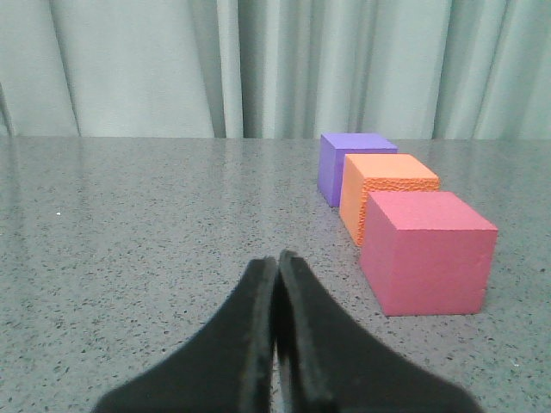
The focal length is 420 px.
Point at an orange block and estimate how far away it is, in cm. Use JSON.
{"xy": [368, 172], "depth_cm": 32.7}
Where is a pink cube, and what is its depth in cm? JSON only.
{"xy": [427, 249], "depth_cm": 24.2}
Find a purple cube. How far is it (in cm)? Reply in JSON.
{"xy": [336, 145], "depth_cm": 40.1}
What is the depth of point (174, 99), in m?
0.623
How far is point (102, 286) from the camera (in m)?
0.277
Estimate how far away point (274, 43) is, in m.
0.611
